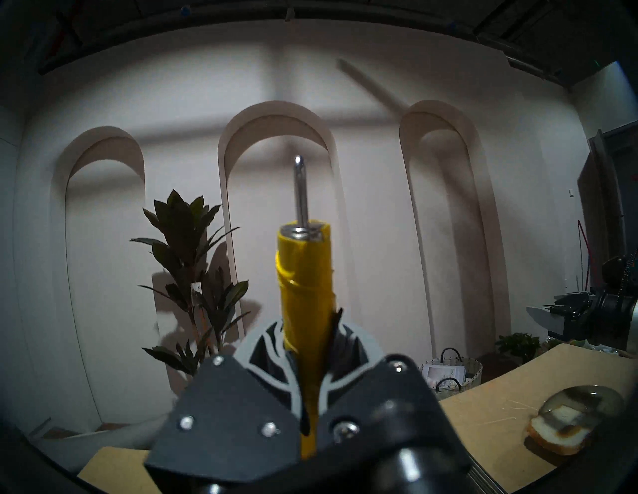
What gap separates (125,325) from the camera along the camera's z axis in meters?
1.519

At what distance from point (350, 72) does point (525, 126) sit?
1.823 m

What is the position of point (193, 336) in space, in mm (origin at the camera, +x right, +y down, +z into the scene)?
(-743, 567, 1427)

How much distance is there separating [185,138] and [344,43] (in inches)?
56.36

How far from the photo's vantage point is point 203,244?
1.424 metres

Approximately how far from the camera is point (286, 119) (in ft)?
5.923

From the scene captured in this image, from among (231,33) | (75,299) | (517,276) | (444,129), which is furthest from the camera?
(444,129)

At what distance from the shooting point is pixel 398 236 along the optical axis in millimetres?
1673

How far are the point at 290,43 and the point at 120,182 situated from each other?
163.9 cm

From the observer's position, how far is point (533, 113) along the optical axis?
2281 mm

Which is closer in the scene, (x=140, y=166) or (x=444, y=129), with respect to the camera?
(x=140, y=166)

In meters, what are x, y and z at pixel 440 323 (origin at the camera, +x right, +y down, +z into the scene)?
(1.038, 0.639, 1.881)

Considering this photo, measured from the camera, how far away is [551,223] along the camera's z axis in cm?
191.3

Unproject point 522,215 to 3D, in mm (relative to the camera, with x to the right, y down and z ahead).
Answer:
(1814, -260, 1857)

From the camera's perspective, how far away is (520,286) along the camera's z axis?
70.96 inches

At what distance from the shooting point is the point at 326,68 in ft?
5.524

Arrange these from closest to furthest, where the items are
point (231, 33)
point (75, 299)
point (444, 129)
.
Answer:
point (75, 299)
point (231, 33)
point (444, 129)

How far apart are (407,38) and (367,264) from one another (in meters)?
2.004

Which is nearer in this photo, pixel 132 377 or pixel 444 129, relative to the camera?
pixel 132 377

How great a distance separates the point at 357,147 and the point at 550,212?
6.576 ft

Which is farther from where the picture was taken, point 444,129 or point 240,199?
point 444,129

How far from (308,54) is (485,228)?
6.628 feet

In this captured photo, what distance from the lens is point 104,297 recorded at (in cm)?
151.1
